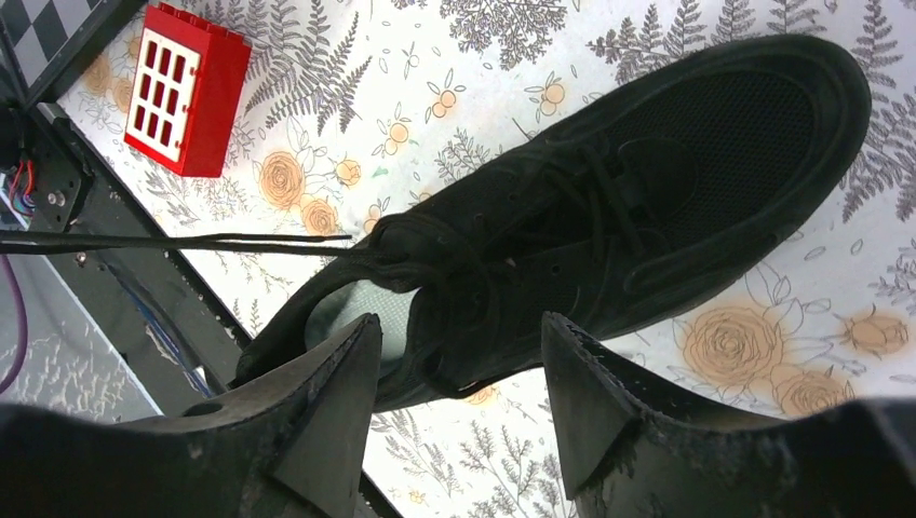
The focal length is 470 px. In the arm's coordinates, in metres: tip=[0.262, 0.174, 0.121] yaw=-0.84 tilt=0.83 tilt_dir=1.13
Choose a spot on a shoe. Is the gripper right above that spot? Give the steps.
Shoe: at (611, 221)
Going straight down, the gripper lands at: (490, 304)
Gap right in the picture ≈ 0.041 m
Gap up in the picture ≈ 0.031 m
Picture right, in the arm's axes = (cos(yaw), sin(yaw)) = (cos(-0.84), sin(-0.84)) = (0.667, -0.745)
Picture up, in the arm's axes = (-sin(yaw), cos(yaw)) = (0.745, 0.667)
Move = gap right × picture right + gap up × picture up = 0.041 × (0.667, -0.745) + 0.031 × (0.745, 0.667) = (0.050, -0.010) m
New position = tip + move = (0.262, 0.174) + (0.050, -0.010) = (0.312, 0.164) m
Distance to move = √(0.050² + (-0.010)²) = 0.051 m
Lined up (within 0.02 m)? 0.051 ≥ 0.02, so no
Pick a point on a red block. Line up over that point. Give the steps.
Red block: at (196, 54)
Going straight down, the gripper lands at: (490, 304)
Gap right in the picture ≈ -0.218 m
Gap up in the picture ≈ 0.134 m
Picture right, in the arm's axes = (cos(yaw), sin(yaw)) = (cos(-0.84), sin(-0.84)) = (0.667, -0.745)
Picture up, in the arm's axes = (-sin(yaw), cos(yaw)) = (0.745, 0.667)
Move = gap right × picture right + gap up × picture up = -0.218 × (0.667, -0.745) + 0.134 × (0.745, 0.667) = (-0.046, 0.252) m
New position = tip + move = (0.262, 0.174) + (-0.046, 0.252) = (0.216, 0.426) m
Distance to move = √((-0.046)² + 0.252²) = 0.256 m
Lined up before moving (within 0.02 m)? 0.256 ≥ 0.02, so no
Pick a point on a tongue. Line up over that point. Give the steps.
Tongue: at (657, 182)
Going straight down, the gripper lands at: (490, 304)
Gap right in the picture ≈ 0.056 m
Gap up in the picture ≈ 0.044 m
Picture right, in the arm's axes = (cos(yaw), sin(yaw)) = (cos(-0.84), sin(-0.84)) = (0.667, -0.745)
Picture up, in the arm's axes = (-sin(yaw), cos(yaw)) = (0.745, 0.667)
Move = gap right × picture right + gap up × picture up = 0.056 × (0.667, -0.745) + 0.044 × (0.745, 0.667) = (0.070, -0.012) m
New position = tip + move = (0.262, 0.174) + (0.070, -0.012) = (0.332, 0.162) m
Distance to move = √(0.070² + (-0.012)²) = 0.071 m
Lined up before moving (within 0.02 m)? 0.071 ≥ 0.02, so no
